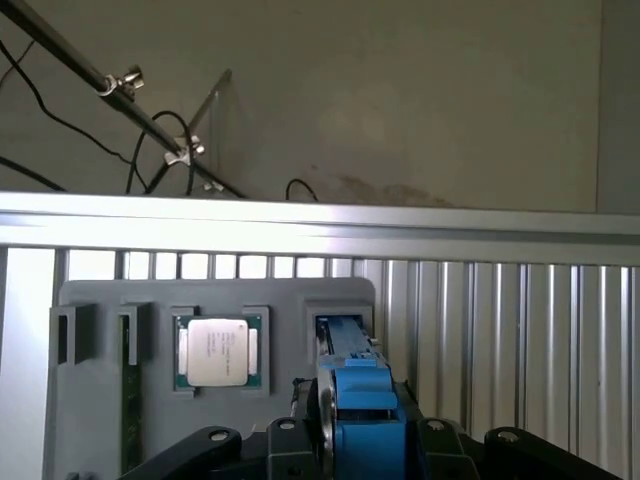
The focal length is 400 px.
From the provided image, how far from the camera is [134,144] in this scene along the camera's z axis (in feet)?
3.607

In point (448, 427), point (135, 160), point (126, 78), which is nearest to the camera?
point (448, 427)

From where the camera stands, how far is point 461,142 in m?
1.176

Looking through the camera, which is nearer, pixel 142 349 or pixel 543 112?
pixel 142 349

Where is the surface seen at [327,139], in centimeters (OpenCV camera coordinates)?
(2.4, -30.5, 114.2)

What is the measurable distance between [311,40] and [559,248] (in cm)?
108.4

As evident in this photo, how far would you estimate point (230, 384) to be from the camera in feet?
0.812

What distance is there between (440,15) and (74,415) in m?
1.360

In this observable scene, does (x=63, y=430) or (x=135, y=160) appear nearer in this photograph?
(x=63, y=430)

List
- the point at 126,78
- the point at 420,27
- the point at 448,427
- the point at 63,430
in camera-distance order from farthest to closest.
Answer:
the point at 420,27 > the point at 126,78 > the point at 63,430 > the point at 448,427

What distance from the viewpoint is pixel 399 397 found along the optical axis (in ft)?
0.373

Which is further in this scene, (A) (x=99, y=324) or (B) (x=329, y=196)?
(B) (x=329, y=196)

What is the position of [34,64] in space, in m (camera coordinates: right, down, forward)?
(-0.806, -0.510, 1.101)

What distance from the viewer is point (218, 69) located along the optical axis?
113.1cm

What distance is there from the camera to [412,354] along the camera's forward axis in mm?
276

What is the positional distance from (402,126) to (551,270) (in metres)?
0.957

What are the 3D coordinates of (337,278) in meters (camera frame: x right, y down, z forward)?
(0.012, 0.023, 0.270)

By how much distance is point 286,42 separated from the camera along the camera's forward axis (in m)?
1.153

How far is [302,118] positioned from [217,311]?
97.2cm

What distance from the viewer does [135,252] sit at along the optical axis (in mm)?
266

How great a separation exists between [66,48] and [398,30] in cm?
106.3

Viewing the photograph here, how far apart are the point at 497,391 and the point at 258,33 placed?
3.850ft

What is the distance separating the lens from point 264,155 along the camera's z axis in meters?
1.122
